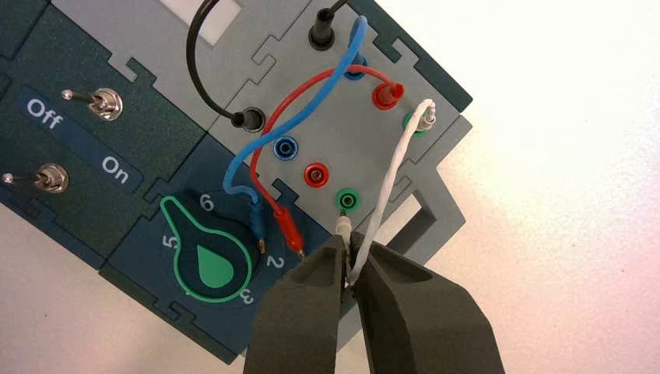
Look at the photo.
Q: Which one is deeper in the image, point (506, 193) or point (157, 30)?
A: Point (506, 193).
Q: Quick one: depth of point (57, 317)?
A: 29.5 centimetres.
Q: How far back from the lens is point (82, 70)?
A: 17.3 centimetres.
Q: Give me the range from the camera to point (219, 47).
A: 17.2 centimetres.
